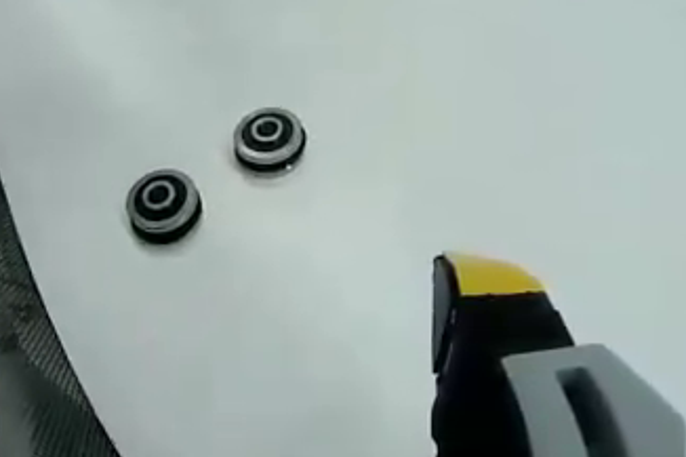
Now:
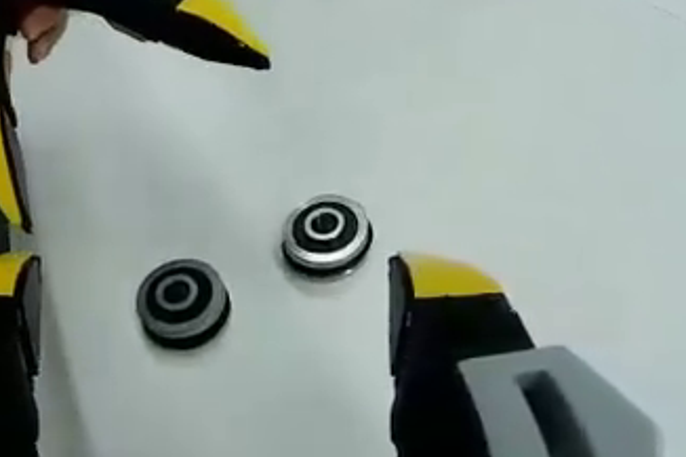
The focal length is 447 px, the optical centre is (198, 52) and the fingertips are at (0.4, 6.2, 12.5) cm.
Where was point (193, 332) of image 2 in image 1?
[173, 226]
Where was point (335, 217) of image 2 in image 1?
[275, 124]
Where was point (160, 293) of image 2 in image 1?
[146, 196]
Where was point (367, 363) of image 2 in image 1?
[325, 263]
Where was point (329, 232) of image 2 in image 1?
[270, 135]
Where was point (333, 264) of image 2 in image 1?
[275, 160]
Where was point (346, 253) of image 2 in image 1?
[285, 152]
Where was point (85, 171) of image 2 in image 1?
[50, 106]
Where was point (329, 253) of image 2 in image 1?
[271, 152]
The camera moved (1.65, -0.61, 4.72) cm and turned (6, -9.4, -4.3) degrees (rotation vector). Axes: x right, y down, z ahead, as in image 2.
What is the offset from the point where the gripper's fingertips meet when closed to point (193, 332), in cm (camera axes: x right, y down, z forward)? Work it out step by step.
In image 1: (173, 226)
Lens distortion: too large to triangulate
Depth ~ 16.1 cm
Right of the camera ~ -0.2 cm
Down from the camera ~ 11.7 cm
From the fingertips = (right, down, depth) - fingertips = (-0.2, 11.7, 16.1) - (0.4, 6.2, 12.5) = (-0.6, 5.5, 3.6) cm
If I closed now, would that point be between the fingertips? no
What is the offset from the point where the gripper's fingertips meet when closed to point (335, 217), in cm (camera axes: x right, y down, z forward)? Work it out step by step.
In image 1: (275, 124)
Lens distortion: too large to triangulate
Depth ~ 19.2 cm
Right of the camera ~ 6.4 cm
Down from the camera ~ 7.7 cm
From the fingertips = (right, down, depth) - fingertips = (6.4, 7.7, 19.2) - (0.4, 6.2, 12.5) = (6.0, 1.5, 6.7) cm
If I closed now, would that point be between the fingertips? no
